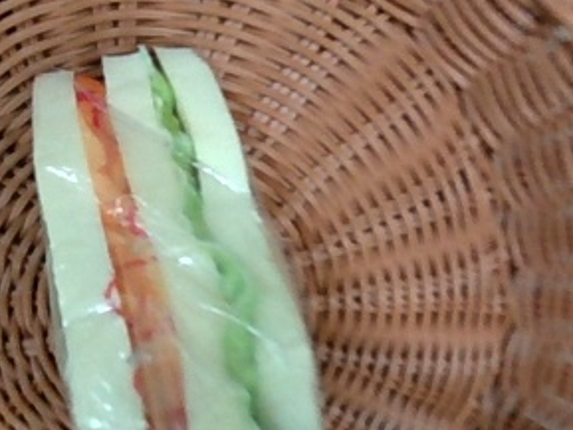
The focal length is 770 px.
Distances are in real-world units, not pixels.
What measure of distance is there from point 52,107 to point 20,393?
0.101 meters

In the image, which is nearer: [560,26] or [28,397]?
[560,26]

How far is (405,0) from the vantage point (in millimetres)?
217

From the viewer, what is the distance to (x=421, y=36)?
225 millimetres

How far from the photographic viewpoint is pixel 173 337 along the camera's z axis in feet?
0.510

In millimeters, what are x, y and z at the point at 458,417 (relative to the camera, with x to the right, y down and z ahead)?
(56, 66, 246)

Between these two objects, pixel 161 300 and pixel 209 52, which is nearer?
pixel 161 300

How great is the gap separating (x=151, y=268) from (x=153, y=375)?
2.4cm

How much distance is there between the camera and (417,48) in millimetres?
228

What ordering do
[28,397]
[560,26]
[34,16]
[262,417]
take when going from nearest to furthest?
[262,417] → [560,26] → [34,16] → [28,397]

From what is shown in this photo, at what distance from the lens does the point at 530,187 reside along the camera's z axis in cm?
22.5

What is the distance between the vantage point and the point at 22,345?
24.7 centimetres

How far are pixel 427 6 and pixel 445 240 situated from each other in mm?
70

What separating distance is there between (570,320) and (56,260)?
0.144 meters

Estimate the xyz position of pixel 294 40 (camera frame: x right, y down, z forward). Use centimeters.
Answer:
(0.3, -5.1, 22.6)

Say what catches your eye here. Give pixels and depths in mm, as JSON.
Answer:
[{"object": "sandwich", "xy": [183, 403], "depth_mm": 149}, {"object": "basket", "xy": [520, 205], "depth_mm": 231}]

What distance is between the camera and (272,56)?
22.6cm

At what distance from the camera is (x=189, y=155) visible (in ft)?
0.625
